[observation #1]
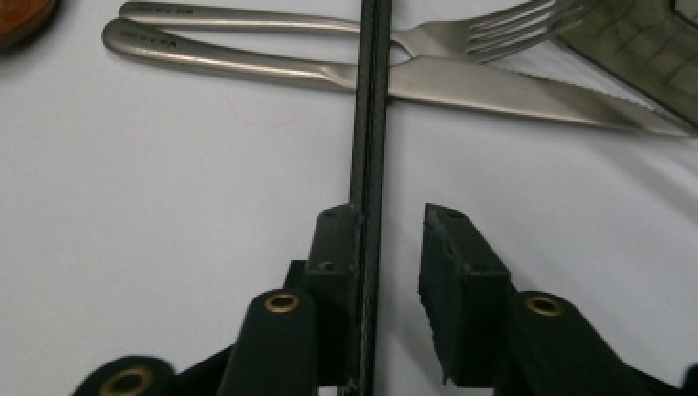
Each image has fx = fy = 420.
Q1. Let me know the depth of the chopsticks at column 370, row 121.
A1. about 0.150 metres

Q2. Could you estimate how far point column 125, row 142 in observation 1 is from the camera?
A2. about 0.162 metres

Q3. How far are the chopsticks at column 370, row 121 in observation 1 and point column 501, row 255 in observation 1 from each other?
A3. about 0.064 metres

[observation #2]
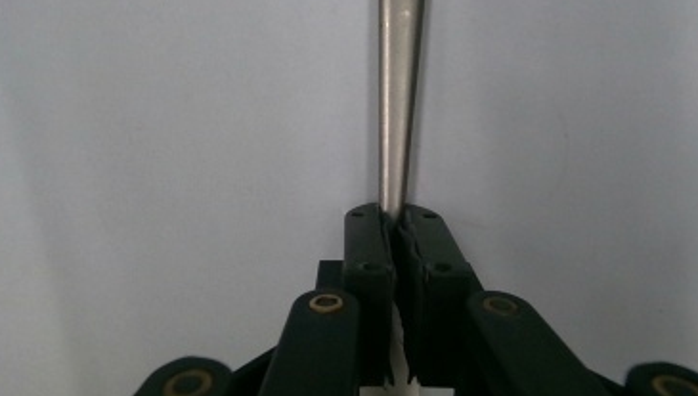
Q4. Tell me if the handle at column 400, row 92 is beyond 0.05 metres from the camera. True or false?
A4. true

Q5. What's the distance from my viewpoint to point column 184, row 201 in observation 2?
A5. about 0.106 metres

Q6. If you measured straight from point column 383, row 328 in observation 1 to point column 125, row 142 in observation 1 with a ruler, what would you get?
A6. about 0.122 metres

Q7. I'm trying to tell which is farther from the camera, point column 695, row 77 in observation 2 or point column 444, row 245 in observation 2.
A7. point column 695, row 77 in observation 2

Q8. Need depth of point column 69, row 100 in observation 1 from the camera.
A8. about 0.175 metres

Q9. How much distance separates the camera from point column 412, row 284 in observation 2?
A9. about 0.078 metres

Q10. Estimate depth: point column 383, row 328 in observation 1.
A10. about 0.121 metres

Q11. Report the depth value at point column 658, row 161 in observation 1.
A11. about 0.135 metres

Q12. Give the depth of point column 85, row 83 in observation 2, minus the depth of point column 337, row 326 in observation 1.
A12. 0.030 metres

